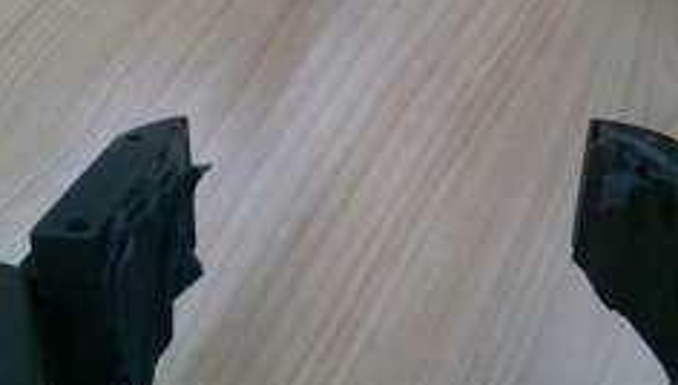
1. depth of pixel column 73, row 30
17.8 centimeters.
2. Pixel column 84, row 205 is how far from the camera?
7.4 centimeters.
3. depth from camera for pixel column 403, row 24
20.5 centimeters.
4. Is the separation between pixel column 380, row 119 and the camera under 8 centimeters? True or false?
False.
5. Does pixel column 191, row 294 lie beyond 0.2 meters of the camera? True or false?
False.
